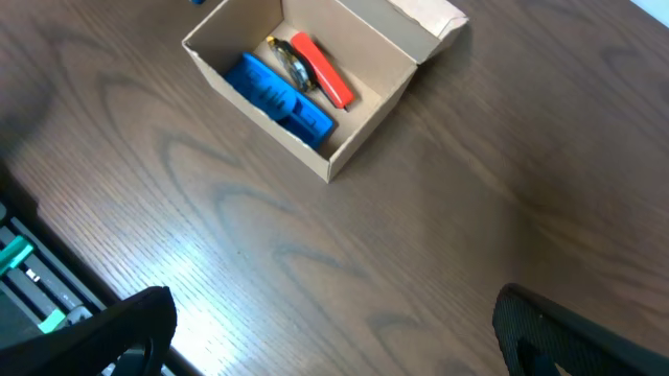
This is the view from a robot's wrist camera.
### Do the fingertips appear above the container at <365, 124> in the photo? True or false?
false

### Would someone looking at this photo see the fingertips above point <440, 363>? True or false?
true

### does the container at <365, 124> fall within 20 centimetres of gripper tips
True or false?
false

